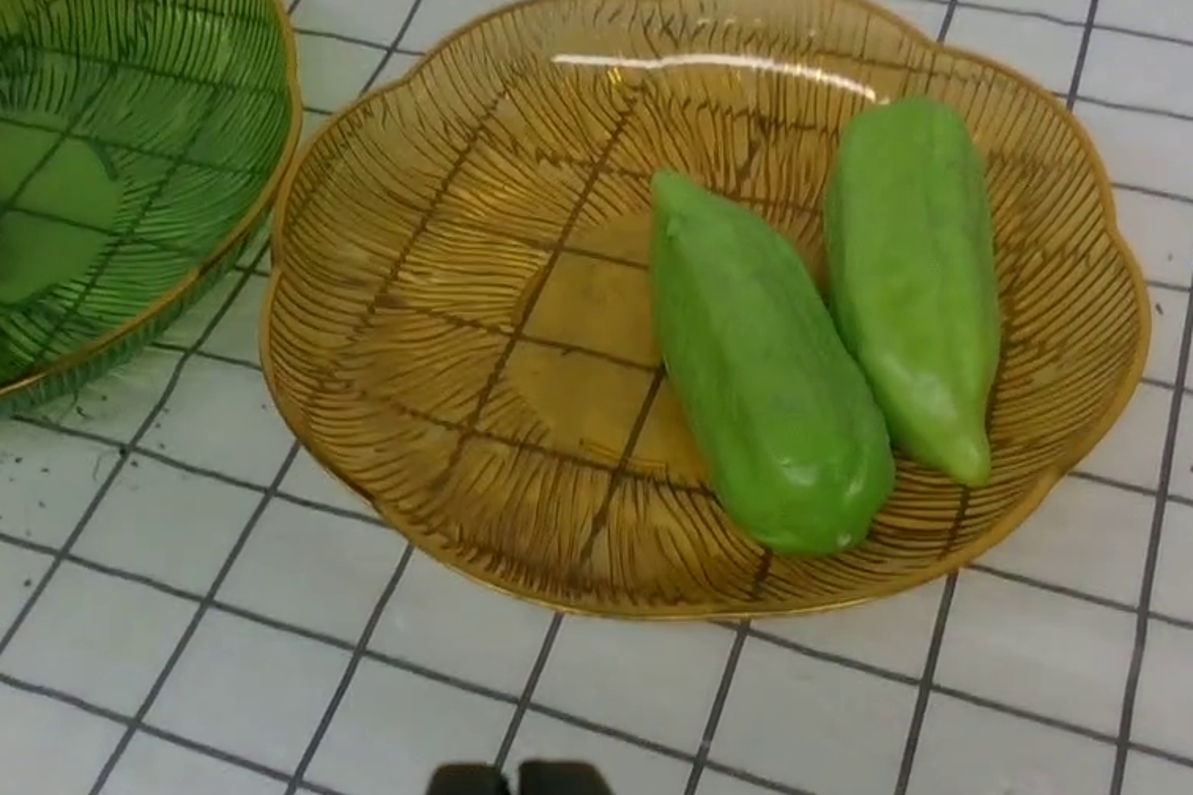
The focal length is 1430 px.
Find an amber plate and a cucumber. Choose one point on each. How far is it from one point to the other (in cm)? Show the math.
Amber plate: pixel (468, 388), depth ≈ 43.7 cm
Cucumber: pixel (784, 415), depth ≈ 36.6 cm
Offset in the image plane ≈ 8.2 cm
Depth offset = 43.7 - 36.6 = 7.1 cm
Distance = √(offset in the image plane² + depth offset²) = √(8.2² + 7.1²) = 10.8 cm
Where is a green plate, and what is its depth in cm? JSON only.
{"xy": [96, 41], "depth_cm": 54.5}
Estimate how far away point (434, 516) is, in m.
0.403
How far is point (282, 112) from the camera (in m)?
0.480
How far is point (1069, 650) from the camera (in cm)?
37.3
